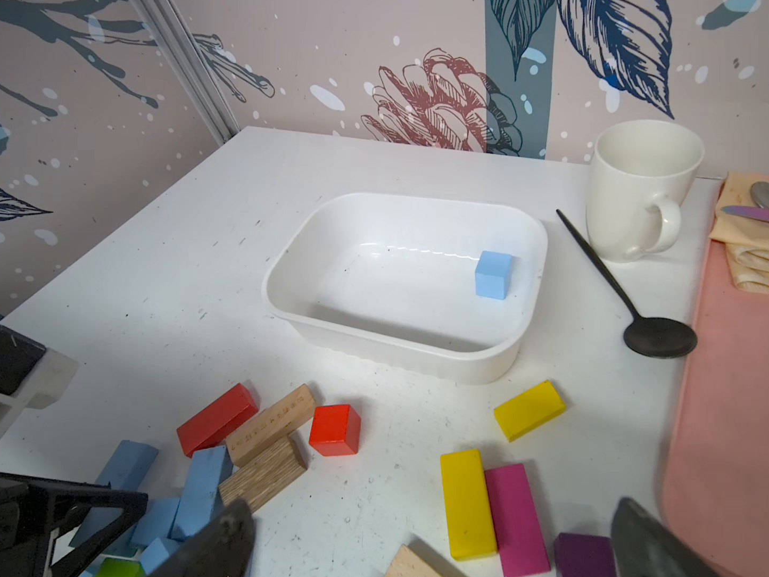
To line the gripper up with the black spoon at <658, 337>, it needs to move eighteen centimetres right.
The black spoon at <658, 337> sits twenty-nine centimetres from the camera.
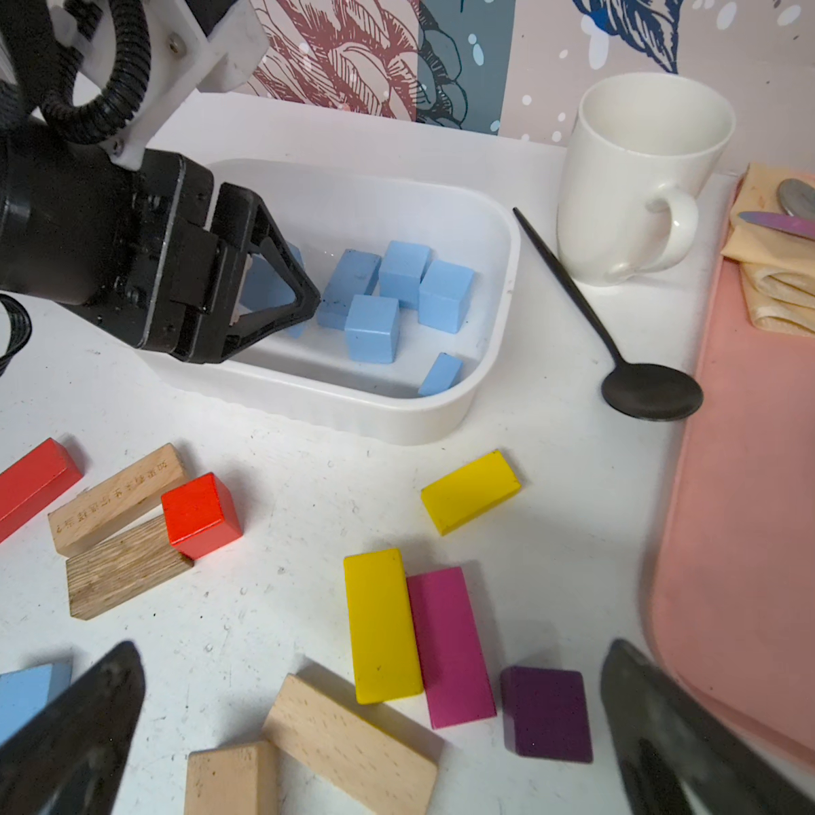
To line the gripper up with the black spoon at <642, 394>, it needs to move fifteen centimetres right.
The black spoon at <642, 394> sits twenty-six centimetres from the camera.
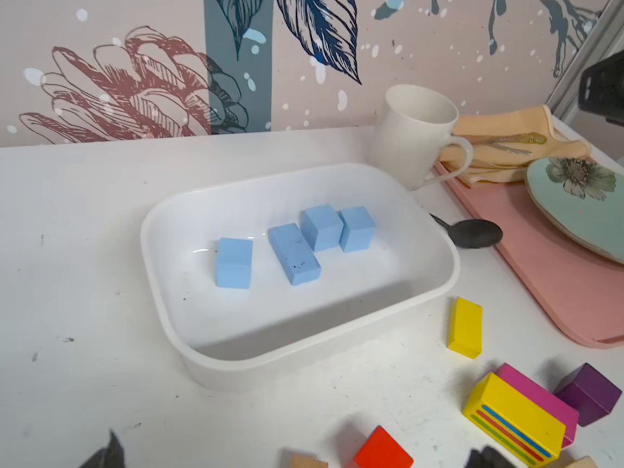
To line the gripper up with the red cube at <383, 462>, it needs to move six centimetres right.
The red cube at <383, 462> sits twenty-three centimetres from the camera.
